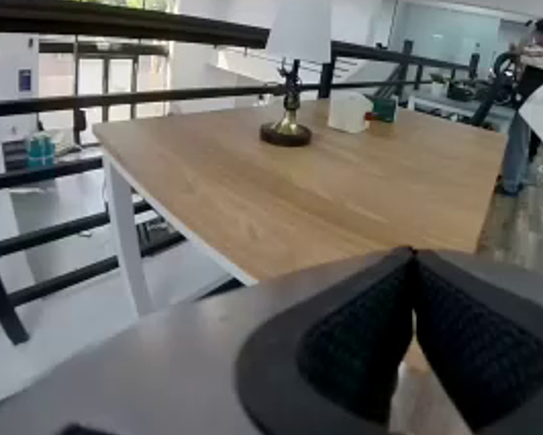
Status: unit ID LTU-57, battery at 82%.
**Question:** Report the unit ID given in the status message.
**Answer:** The unit ID is LTU-57.

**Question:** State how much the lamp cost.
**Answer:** I can't tell what the lamp cost from the photo.

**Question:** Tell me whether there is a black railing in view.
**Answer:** Yes, there is.

**Question:** between the surface at (x=352, y=141) and the table near (x=339, y=180) which is further from camera
**Answer:** The more distant is the surface at (x=352, y=141).

**Question:** Please tell me the depth of the surface at (x=147, y=1) as seen from the camera.
**Answer:** 559.9 cm.

**Question:** Could you estimate how far the surface at (x=262, y=5) is from the camera?
**Answer:** About 586.3 cm from the camera.

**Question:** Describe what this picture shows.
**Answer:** A dark gripper is in front of a wooden-topped table with white legs, which holds a lamp with a white shade and a few small items, beside a black railing overlooking a lower floor, with a person partly visible at the right.

